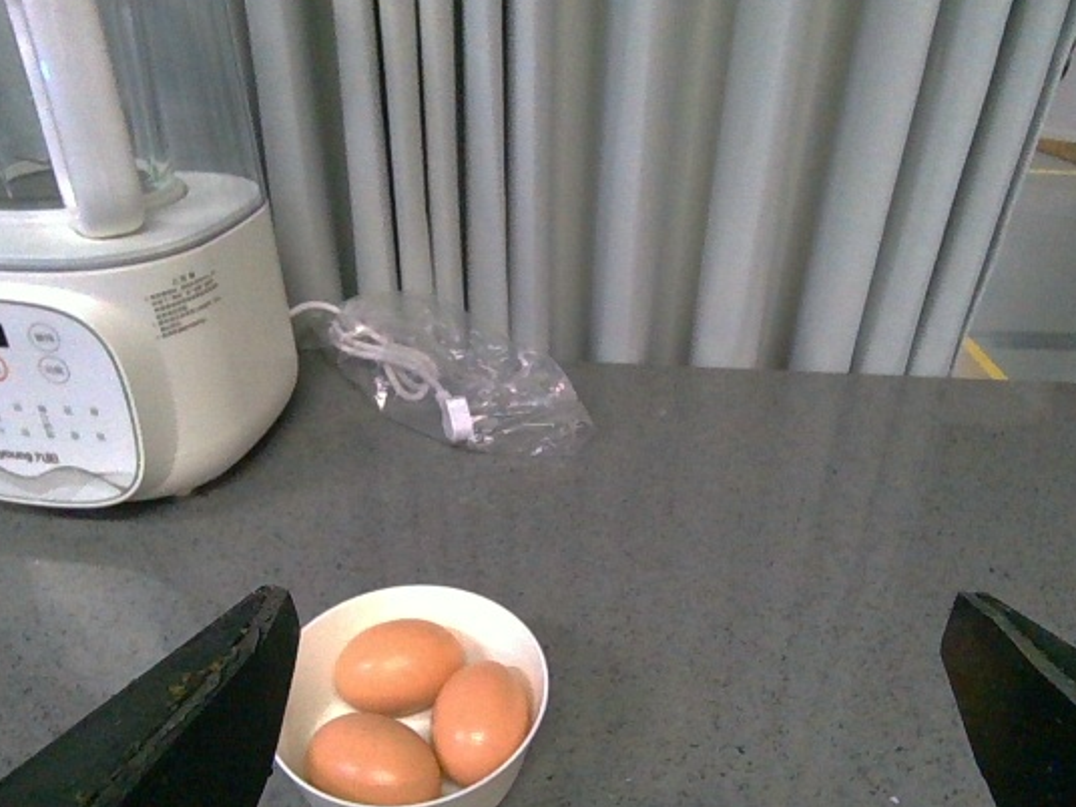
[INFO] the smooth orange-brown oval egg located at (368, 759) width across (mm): 33
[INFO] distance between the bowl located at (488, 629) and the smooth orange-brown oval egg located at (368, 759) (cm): 8.8
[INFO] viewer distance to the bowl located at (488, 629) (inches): 14.9
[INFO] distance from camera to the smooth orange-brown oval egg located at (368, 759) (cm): 30.8
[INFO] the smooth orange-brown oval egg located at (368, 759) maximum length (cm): 5.3
